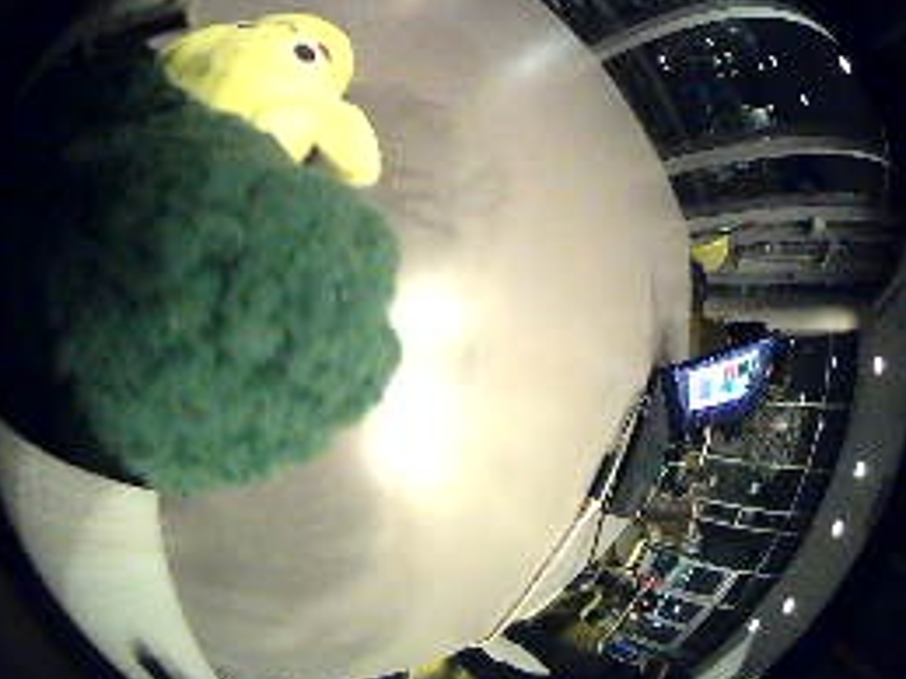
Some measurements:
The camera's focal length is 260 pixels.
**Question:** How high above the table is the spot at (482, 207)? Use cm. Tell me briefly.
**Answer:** Measured up from the table, the spot at (482, 207) is at 0.0 centimeters.

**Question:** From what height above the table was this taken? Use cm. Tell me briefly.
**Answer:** The lens's height over the table is 12.1 centimeters.

